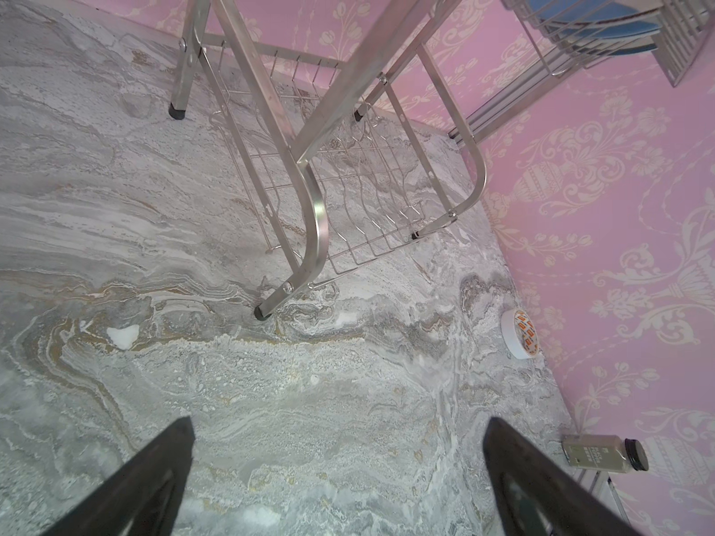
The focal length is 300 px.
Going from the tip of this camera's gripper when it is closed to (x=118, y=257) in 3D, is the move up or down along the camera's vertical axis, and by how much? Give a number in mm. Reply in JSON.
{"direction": "up", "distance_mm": 57}

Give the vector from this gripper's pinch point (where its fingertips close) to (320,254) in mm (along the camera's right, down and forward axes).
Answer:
(-20, -58, 117)

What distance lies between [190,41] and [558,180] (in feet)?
2.41

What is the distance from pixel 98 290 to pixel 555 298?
0.82 m

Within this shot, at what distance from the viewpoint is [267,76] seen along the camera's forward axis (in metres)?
0.21

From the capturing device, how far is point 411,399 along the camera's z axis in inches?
15.73

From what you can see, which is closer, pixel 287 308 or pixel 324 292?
pixel 287 308

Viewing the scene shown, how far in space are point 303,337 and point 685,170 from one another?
70.9 centimetres

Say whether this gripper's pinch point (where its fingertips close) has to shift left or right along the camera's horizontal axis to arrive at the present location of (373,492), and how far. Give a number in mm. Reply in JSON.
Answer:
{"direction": "right", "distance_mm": 23}

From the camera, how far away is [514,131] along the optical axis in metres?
0.75

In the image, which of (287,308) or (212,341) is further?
(287,308)

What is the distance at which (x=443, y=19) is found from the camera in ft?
1.34

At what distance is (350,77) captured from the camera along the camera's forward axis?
5.95 inches

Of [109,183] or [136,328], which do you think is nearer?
[136,328]

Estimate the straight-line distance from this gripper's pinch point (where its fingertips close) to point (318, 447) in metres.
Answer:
0.24

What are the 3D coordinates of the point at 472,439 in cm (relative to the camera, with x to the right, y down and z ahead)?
(16.3, 22.9, 44.7)

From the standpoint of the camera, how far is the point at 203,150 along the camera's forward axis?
32.7cm

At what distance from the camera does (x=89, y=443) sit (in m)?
0.20

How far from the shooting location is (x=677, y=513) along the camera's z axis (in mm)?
612

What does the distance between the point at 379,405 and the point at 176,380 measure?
224 millimetres

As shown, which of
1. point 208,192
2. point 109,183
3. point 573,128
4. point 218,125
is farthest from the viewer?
point 573,128

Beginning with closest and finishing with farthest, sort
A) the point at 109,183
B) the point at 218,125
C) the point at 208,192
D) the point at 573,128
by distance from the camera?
the point at 109,183
the point at 208,192
the point at 218,125
the point at 573,128

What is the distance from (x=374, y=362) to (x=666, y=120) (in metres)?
0.66

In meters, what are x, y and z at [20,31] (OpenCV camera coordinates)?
(-0.305, -0.200, 0.248)

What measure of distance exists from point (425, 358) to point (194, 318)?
31.3 centimetres

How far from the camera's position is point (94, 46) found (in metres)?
0.29

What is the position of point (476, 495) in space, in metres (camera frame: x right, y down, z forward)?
(0.155, 0.281, 0.414)
